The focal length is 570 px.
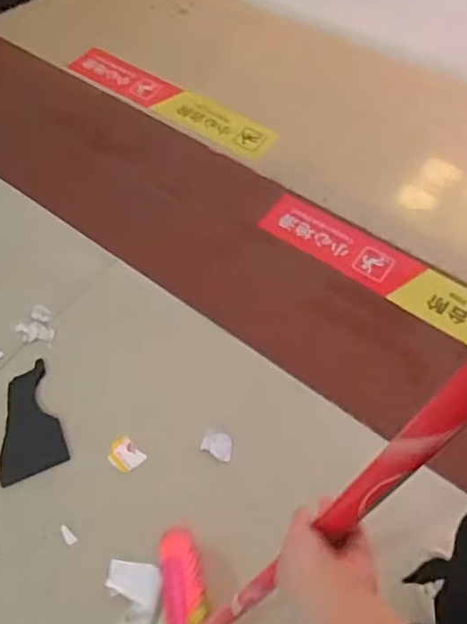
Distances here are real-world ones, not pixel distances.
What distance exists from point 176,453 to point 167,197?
71.0 centimetres

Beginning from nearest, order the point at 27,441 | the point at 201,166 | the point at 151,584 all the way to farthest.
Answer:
1. the point at 151,584
2. the point at 27,441
3. the point at 201,166

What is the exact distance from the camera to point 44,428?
1.186 metres

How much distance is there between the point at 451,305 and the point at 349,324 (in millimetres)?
233

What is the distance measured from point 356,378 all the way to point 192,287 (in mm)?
428

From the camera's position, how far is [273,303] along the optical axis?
1.351 meters

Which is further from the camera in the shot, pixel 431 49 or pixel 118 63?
pixel 118 63

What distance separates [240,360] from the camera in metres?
1.291

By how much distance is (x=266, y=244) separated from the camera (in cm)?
140.8

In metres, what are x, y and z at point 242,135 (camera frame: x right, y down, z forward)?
(0.028, -0.515, 1.635)

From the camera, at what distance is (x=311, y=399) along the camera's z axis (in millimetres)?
1237

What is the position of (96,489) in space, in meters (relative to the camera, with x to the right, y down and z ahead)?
(-0.269, 0.346, 1.136)

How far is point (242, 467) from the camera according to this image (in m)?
1.168

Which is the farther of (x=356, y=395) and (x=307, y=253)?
(x=307, y=253)

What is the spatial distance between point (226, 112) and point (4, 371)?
0.941 metres

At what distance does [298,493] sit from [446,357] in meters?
0.440

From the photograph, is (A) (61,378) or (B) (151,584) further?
(A) (61,378)

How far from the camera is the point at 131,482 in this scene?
1.148 m

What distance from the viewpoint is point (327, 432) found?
119.3 centimetres

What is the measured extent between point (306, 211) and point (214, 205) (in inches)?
9.41

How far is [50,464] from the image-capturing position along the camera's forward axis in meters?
1.154

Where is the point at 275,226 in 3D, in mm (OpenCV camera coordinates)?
(107, -217, 1438)

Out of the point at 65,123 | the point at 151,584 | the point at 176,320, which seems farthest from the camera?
the point at 65,123
